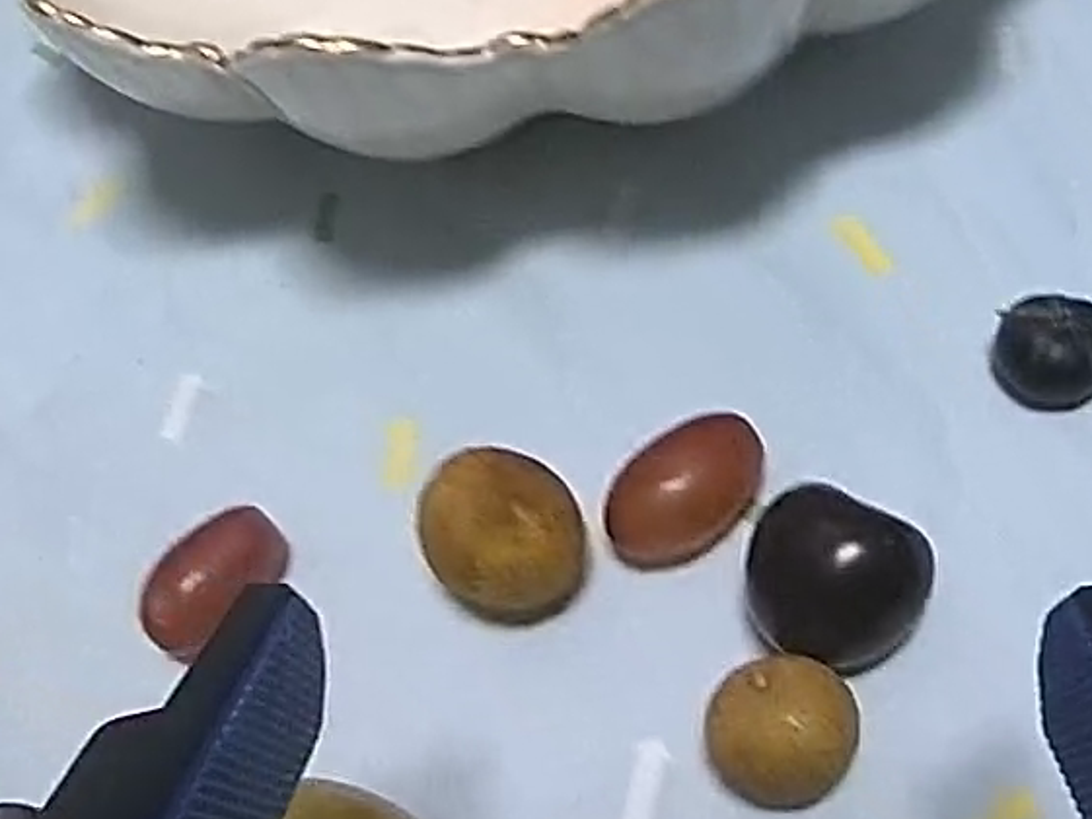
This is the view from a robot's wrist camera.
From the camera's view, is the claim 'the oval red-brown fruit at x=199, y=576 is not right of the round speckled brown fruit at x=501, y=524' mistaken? No.
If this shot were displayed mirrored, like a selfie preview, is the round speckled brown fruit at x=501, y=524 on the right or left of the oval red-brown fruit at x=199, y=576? Left.
